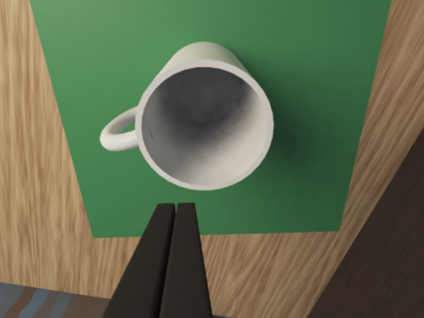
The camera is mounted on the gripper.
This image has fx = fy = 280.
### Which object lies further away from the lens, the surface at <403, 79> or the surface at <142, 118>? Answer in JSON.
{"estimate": "surface at <403, 79>"}

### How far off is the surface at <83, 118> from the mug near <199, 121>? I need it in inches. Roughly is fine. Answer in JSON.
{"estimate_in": 4}

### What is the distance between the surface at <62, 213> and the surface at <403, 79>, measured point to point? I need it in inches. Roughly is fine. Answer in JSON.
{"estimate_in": 14}

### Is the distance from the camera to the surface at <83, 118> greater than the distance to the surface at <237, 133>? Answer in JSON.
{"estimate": true}

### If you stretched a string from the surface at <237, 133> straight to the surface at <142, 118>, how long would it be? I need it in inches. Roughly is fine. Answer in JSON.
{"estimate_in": 3}

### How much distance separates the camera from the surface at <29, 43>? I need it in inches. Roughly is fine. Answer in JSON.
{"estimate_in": 9}

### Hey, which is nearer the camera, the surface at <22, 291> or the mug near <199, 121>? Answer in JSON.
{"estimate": "mug near <199, 121>"}

